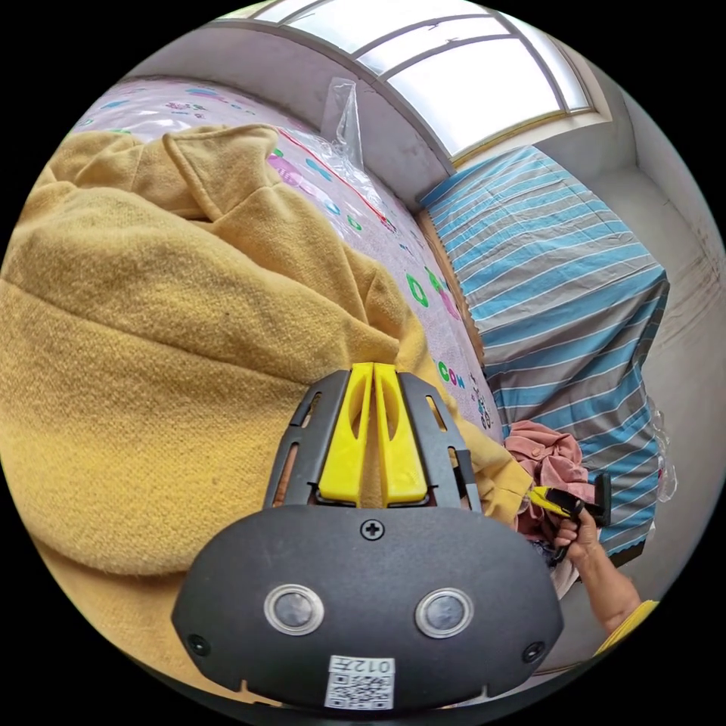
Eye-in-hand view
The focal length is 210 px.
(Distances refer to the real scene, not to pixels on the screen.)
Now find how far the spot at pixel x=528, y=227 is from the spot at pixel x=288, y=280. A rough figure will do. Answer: I'd say 110 cm.
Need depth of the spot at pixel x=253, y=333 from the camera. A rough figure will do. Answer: Maybe 9 cm.
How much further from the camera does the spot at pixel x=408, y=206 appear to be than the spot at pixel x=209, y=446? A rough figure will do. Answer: That's about 118 cm.
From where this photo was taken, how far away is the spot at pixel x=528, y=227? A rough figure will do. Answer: Approximately 65 cm.
